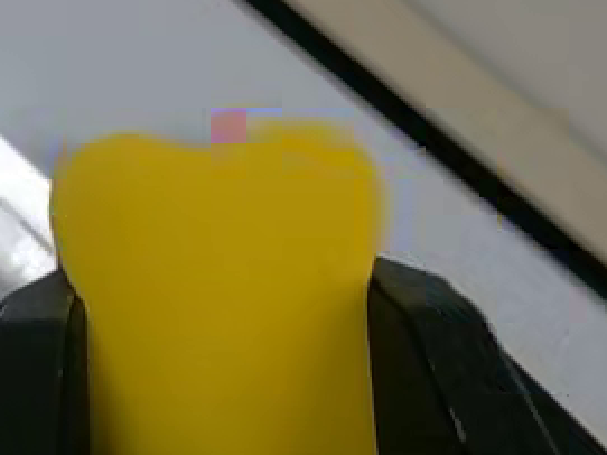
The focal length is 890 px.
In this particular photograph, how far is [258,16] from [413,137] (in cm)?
2.7

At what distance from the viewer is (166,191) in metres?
0.090

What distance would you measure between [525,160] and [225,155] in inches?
2.03

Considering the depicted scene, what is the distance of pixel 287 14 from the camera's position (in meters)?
0.127

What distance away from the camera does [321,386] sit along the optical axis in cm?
8.7

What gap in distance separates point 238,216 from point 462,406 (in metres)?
0.030

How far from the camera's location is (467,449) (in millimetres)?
69

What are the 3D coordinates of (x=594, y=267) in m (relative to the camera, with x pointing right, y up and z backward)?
(0.037, -0.005, -0.125)

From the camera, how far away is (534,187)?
0.126m

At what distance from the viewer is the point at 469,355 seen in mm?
79

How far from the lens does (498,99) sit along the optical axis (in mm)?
129

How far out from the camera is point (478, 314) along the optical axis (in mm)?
85

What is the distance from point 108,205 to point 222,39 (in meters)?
0.042

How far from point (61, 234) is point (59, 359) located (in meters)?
0.018

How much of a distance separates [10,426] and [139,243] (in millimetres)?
27

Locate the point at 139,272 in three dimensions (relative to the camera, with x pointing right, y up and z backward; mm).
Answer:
(-16, -4, -87)

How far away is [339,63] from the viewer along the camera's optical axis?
0.126 m

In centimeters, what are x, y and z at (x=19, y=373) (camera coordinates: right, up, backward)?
(-2.3, -1.2, -7.0)
